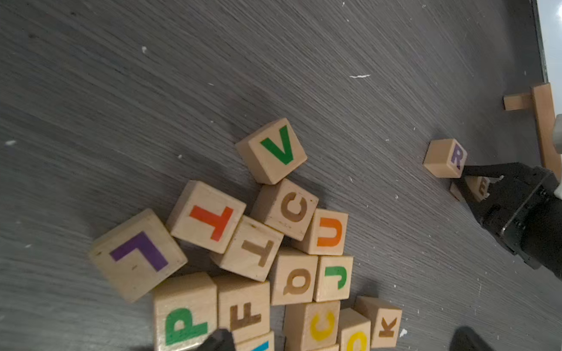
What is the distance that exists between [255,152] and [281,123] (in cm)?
2.4

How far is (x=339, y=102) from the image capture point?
23.9 centimetres

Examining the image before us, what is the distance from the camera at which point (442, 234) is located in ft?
0.993

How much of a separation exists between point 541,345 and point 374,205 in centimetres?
50.3

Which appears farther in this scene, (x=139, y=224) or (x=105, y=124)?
(x=105, y=124)

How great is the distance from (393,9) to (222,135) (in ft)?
0.682

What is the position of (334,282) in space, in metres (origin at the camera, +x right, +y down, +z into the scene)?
(0.039, 0.071, 0.198)

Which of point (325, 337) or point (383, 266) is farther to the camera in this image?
point (383, 266)

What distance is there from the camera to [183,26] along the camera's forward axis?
0.188m

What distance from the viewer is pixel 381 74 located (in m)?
0.261

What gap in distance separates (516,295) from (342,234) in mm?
405

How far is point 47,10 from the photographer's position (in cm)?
16.3

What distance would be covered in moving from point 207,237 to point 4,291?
0.087 metres

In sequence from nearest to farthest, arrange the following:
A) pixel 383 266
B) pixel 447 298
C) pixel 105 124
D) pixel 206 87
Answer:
pixel 105 124 → pixel 206 87 → pixel 383 266 → pixel 447 298

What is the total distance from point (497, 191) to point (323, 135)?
6.52 inches

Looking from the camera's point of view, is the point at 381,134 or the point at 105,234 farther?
the point at 381,134

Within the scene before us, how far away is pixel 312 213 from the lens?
0.627ft

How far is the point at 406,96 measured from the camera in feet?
0.910

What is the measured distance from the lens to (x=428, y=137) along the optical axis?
0.961ft

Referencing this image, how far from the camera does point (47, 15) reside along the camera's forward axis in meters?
0.163

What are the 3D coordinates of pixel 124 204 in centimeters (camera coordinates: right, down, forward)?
(-8.2, 1.5, 17.4)

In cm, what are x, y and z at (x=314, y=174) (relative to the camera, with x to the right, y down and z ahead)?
(2.8, 0.0, 22.7)

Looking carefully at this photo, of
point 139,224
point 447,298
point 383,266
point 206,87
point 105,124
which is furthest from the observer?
point 447,298
